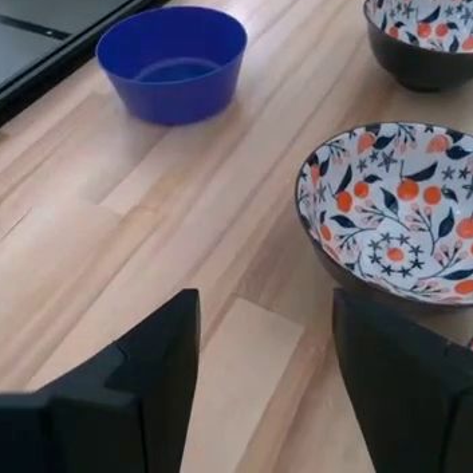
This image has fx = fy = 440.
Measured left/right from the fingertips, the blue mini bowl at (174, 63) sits 6.2 cm to the left.
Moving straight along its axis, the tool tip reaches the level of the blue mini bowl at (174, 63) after 33.0 cm.
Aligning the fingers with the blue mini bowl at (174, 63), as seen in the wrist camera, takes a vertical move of 6.9 cm up.
